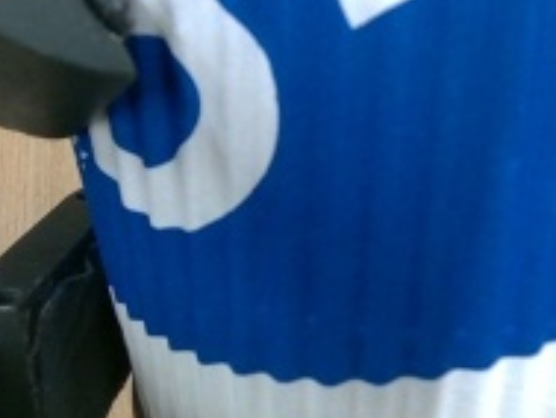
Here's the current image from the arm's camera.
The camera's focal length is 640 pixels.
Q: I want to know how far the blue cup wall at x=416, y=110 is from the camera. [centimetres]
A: The blue cup wall at x=416, y=110 sits about 4.6 centimetres away.
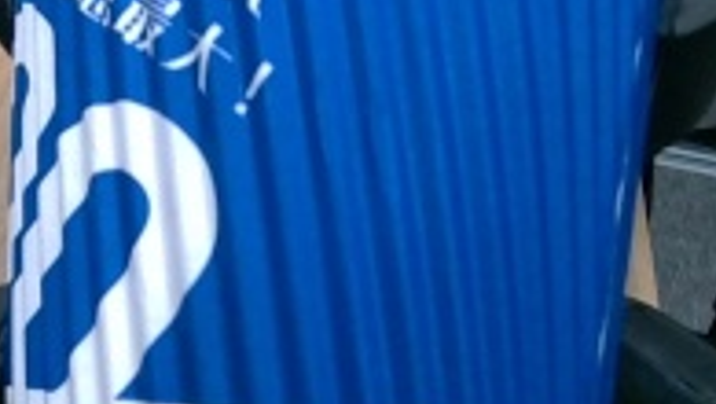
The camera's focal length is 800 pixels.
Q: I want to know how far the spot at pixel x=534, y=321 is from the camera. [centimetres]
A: The spot at pixel x=534, y=321 sits about 6.2 centimetres away.
